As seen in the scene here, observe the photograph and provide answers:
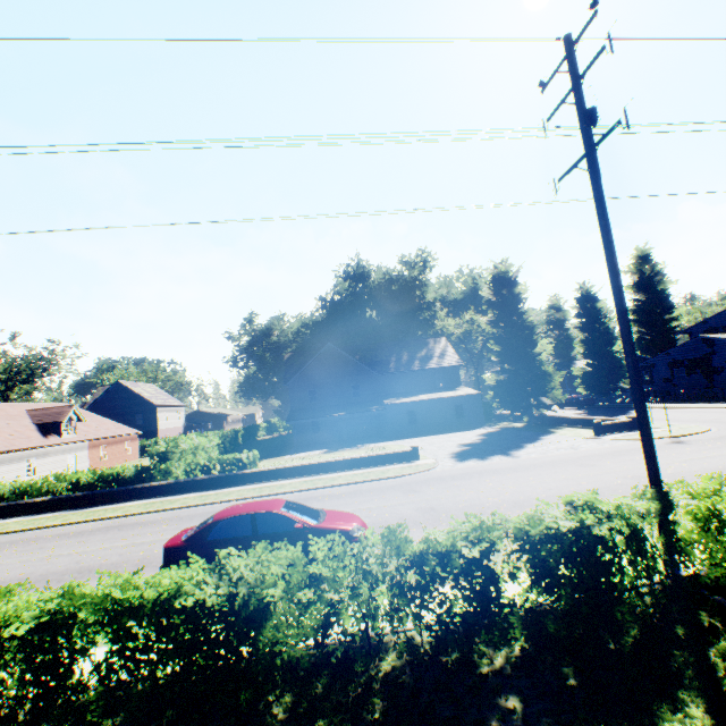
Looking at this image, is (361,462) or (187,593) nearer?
(187,593)

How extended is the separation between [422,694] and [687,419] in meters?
30.7

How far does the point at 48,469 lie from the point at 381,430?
3154cm

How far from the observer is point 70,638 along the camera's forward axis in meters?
5.01

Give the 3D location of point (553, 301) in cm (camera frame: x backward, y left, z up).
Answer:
(-7469, -3909, 1272)

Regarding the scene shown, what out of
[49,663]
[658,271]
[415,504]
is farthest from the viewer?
[658,271]

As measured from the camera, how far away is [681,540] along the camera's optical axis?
265 inches

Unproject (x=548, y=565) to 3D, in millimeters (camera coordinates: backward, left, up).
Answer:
(-5441, -2780, -3035)

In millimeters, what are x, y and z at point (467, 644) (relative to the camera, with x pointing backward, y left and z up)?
(-5137, -1485, -3989)

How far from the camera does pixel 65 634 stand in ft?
16.8

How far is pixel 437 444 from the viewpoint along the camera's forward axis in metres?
28.4

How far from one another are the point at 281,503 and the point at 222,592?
455 centimetres

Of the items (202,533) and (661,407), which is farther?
(661,407)

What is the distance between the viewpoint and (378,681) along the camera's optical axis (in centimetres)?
517

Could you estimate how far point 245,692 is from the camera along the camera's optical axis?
4871 mm

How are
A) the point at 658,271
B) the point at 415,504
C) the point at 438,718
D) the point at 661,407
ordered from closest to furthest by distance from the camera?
the point at 438,718 < the point at 415,504 < the point at 661,407 < the point at 658,271

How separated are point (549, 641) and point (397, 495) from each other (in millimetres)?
9618

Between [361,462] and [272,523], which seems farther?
[361,462]

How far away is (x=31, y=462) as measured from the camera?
159ft

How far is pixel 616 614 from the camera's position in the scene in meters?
5.53

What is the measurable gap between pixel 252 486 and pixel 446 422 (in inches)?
903

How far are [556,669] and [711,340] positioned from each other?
47.3m

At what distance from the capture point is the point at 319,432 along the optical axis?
41.1m
